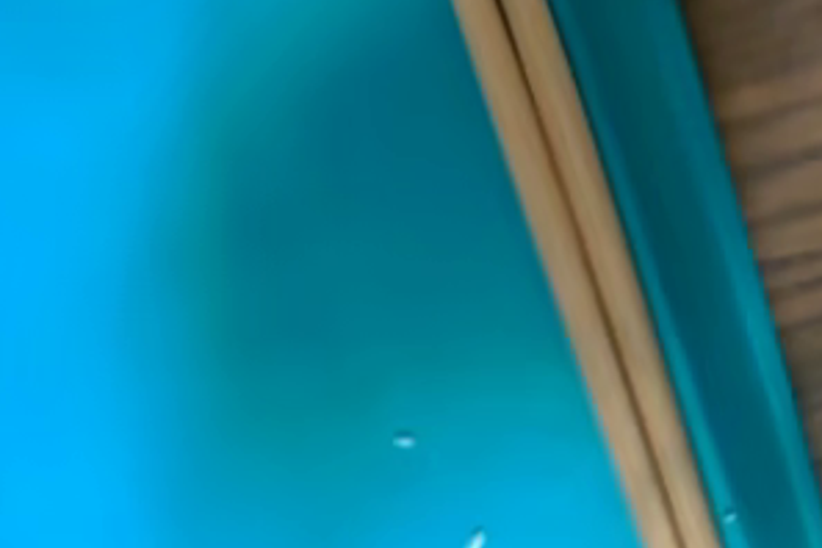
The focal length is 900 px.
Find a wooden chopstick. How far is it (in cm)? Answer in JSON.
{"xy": [516, 42], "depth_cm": 14.0}
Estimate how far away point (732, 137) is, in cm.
14.6
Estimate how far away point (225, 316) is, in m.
0.162
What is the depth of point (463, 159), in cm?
14.8
